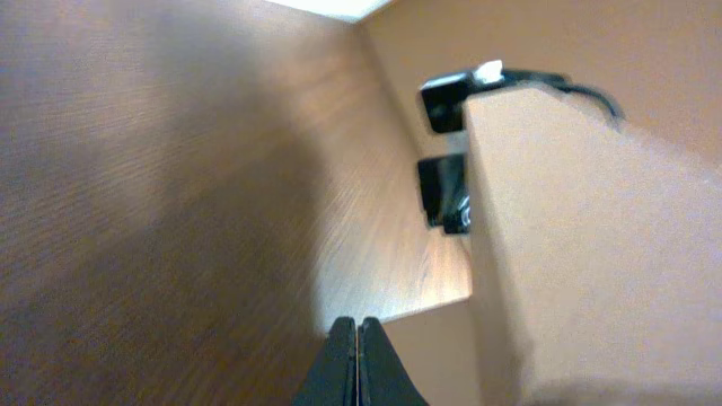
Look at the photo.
<question>Point [318, 27]: more than 1.2 metres from the lens or not?
[A] Yes [B] No</question>
<answer>B</answer>
<question>Which is nearer to us in this shot, point [144, 354] or point [301, 231]?
[A] point [144, 354] [B] point [301, 231]</question>
<answer>A</answer>
<question>Where along the depth axis is point [238, 356], counting from the camera?
[A] 0.386 metres [B] 0.186 metres</question>
<answer>B</answer>
